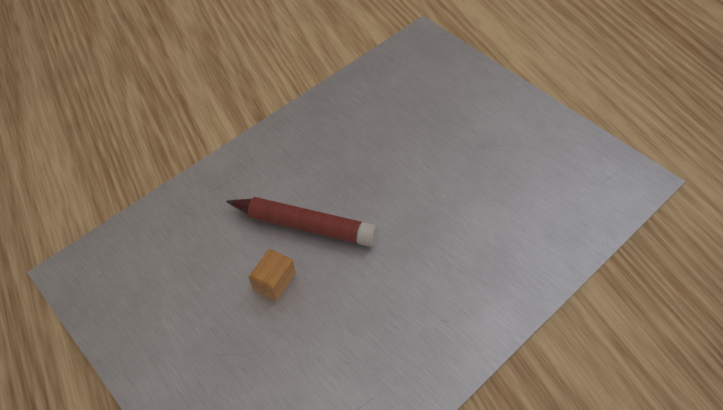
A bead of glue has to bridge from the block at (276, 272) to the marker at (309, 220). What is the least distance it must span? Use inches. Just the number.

1.1

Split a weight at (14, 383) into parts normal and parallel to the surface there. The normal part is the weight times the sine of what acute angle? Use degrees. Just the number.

90

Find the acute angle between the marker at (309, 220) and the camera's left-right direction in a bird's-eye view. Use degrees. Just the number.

17

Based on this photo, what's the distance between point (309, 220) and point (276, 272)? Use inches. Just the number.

2.0

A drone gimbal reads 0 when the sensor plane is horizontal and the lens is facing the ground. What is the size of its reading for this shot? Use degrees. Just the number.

36

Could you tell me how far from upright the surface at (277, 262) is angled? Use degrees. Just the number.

90

